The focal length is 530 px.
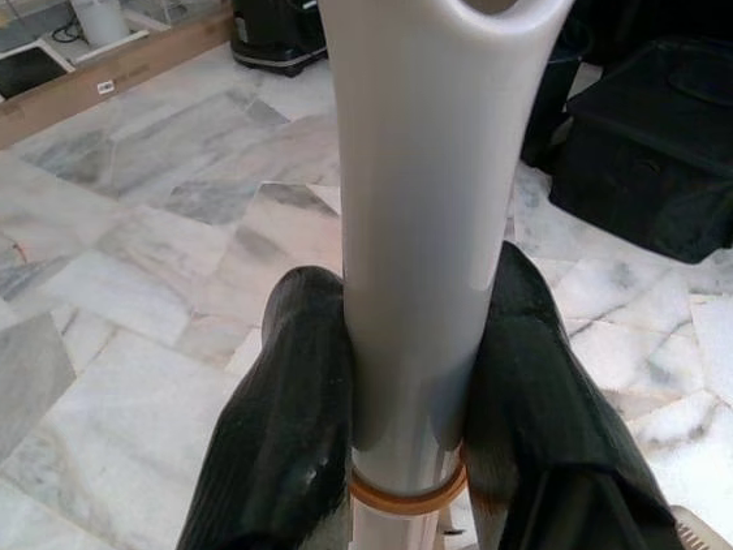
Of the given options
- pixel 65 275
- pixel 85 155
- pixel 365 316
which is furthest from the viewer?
pixel 85 155

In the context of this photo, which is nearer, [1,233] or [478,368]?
[478,368]

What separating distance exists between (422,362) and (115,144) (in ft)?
5.02

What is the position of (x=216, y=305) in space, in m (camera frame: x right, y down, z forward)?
(-0.290, 0.060, 1.019)

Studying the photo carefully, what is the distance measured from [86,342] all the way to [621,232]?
1.09 meters

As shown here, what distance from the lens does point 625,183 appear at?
3.383 feet

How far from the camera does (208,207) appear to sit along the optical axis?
1210 mm

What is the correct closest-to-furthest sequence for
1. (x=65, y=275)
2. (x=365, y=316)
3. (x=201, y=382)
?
(x=365, y=316)
(x=201, y=382)
(x=65, y=275)

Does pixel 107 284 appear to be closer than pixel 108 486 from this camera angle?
No

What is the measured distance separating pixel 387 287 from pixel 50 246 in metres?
1.28

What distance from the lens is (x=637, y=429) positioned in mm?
842

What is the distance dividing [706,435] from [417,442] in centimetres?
95.0

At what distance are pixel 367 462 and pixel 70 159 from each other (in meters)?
1.52

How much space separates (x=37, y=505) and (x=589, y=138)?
1155 mm

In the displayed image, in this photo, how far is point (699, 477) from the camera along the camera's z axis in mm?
794

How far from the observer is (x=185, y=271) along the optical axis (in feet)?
3.54

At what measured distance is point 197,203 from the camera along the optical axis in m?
1.22

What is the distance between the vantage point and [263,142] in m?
1.38

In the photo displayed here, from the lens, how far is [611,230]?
111.3 centimetres

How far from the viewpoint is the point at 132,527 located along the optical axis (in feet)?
2.53

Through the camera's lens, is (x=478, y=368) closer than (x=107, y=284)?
Yes

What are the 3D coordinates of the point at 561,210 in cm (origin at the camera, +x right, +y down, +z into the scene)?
(43.9, -14.4, 117.4)

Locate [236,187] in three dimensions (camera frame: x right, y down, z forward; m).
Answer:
(-0.312, -0.211, 1.258)
